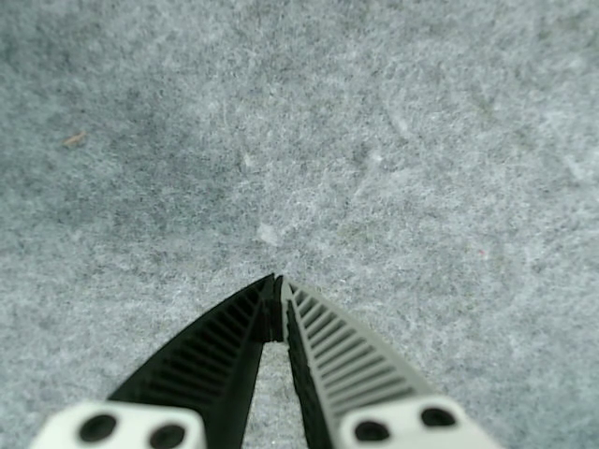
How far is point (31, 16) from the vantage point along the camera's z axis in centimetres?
10.9

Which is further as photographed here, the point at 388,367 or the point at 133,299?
the point at 133,299

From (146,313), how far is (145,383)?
60mm

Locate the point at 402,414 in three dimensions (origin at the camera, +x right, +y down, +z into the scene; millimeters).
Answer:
(19, 33, 73)

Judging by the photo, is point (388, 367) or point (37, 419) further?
point (37, 419)

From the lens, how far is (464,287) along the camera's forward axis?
13.9cm

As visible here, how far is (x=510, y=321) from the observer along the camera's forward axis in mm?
144

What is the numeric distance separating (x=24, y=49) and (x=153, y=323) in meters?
0.09

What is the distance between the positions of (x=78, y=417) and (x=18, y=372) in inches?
3.90

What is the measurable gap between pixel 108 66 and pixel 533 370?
0.17 metres

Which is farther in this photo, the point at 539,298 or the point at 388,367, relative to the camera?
the point at 539,298

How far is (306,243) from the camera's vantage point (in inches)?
5.22

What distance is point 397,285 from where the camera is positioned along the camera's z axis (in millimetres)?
138

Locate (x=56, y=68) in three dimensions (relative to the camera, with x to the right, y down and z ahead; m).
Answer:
(-0.063, -0.040, 0.113)

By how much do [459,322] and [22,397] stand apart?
0.15m

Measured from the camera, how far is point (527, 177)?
0.13 metres

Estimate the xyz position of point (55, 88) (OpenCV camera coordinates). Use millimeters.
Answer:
(-64, -36, 115)

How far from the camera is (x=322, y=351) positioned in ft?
0.30

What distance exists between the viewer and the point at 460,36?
11.2 cm

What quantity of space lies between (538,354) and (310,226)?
0.09m

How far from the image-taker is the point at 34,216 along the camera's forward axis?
5.03 inches
